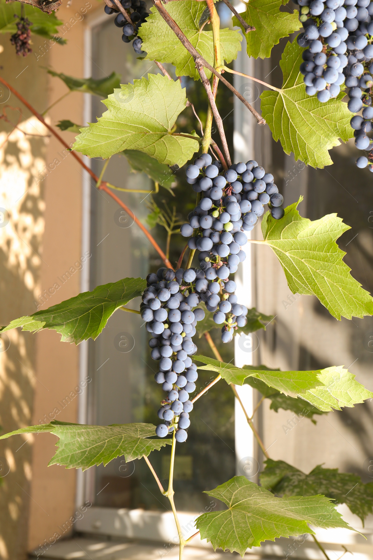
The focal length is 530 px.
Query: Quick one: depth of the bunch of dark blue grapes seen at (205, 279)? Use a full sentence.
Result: From the viewpoint of this photo, the bunch of dark blue grapes seen at (205, 279) is 0.493m away.
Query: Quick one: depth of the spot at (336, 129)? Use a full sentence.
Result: From the viewpoint of this photo, the spot at (336, 129) is 0.483m away.
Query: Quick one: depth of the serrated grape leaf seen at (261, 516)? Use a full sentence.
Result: From the viewpoint of this photo, the serrated grape leaf seen at (261, 516) is 0.515m away.
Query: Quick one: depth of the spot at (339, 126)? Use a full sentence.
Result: From the viewpoint of this photo, the spot at (339, 126) is 0.480m away.
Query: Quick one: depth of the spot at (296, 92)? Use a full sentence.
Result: From the viewpoint of this photo, the spot at (296, 92) is 0.498m away.
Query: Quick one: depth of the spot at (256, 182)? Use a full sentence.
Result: From the viewpoint of this photo, the spot at (256, 182) is 0.487m away.
